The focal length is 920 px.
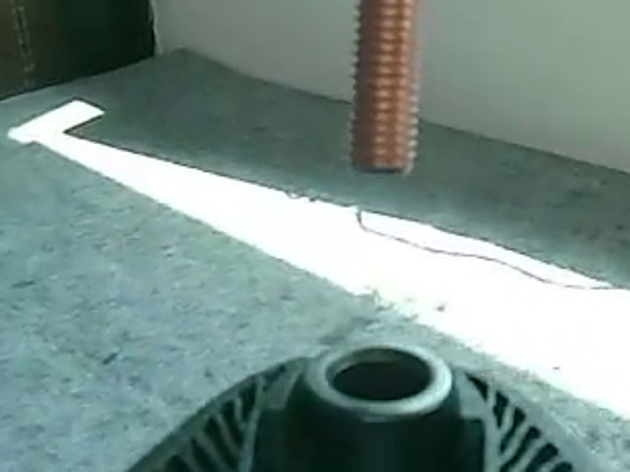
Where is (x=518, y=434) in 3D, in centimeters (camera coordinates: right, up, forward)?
(2.4, -2.3, 10.6)

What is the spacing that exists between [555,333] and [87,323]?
20.6 centimetres

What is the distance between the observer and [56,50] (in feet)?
2.716

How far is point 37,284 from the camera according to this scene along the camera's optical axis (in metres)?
0.464

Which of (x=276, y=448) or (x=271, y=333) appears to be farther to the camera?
(x=271, y=333)

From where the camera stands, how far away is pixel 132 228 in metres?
0.509

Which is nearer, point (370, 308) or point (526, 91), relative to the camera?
point (370, 308)

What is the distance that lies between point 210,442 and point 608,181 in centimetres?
44.1

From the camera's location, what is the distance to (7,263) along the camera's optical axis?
1.599 ft

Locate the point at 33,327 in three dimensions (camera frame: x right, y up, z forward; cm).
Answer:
(-12.3, -4.0, 42.9)

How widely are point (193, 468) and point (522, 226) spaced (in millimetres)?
389

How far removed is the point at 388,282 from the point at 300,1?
30.3 centimetres

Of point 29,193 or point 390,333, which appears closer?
point 390,333

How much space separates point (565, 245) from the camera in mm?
449

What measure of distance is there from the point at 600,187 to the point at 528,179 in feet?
0.135

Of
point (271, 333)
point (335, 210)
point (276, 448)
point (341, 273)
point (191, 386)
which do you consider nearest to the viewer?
point (276, 448)

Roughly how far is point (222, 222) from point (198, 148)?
11.4cm

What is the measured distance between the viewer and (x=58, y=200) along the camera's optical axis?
1.809 feet

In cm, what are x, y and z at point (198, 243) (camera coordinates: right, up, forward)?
(-6.0, -0.4, 48.7)

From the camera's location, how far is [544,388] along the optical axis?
351 mm

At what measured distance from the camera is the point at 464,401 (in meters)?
0.114

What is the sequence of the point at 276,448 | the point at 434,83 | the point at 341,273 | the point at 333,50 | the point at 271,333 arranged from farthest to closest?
the point at 333,50
the point at 434,83
the point at 341,273
the point at 271,333
the point at 276,448

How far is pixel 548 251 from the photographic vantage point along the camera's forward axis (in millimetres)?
446
